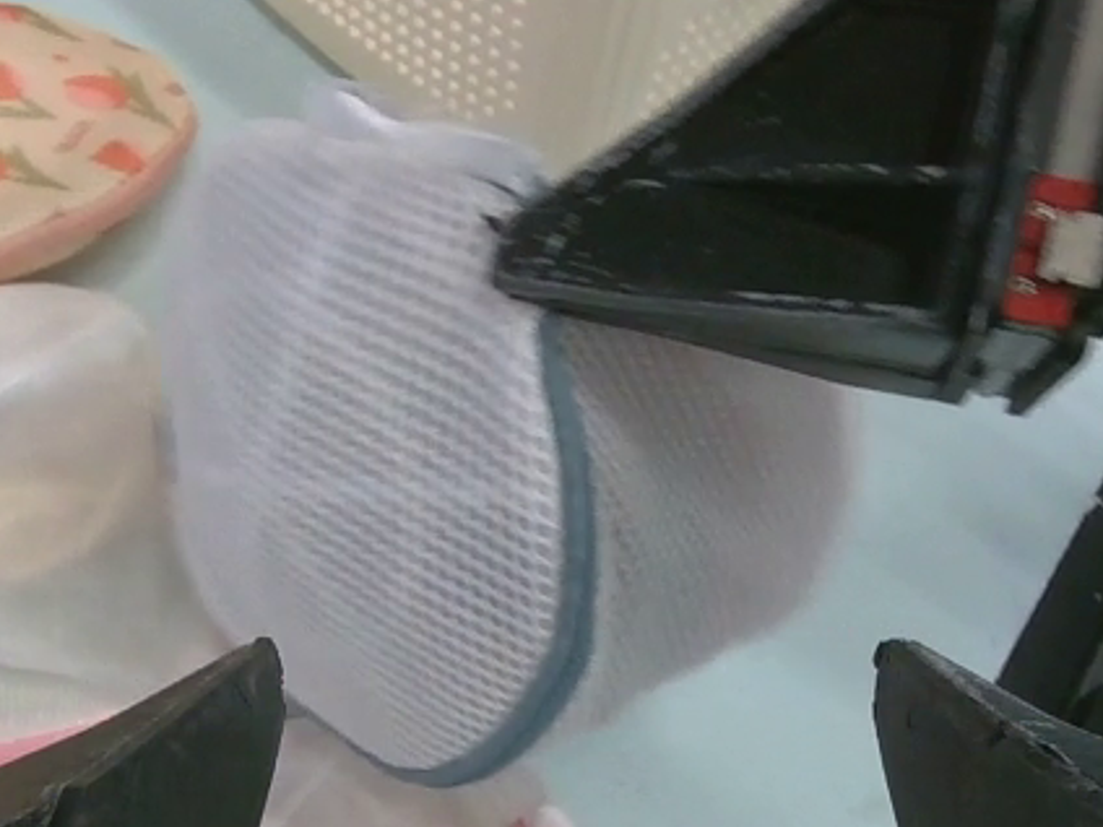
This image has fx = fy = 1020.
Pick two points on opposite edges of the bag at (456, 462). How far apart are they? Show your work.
True size ≈ 13.8 cm
Opposite edges: (183, 259), (715, 654)
Size in the image = √((715 - 183)² + (654 - 259)²) = 663 px
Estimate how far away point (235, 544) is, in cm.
21.7
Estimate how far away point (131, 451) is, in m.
0.342
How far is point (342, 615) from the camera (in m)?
0.203
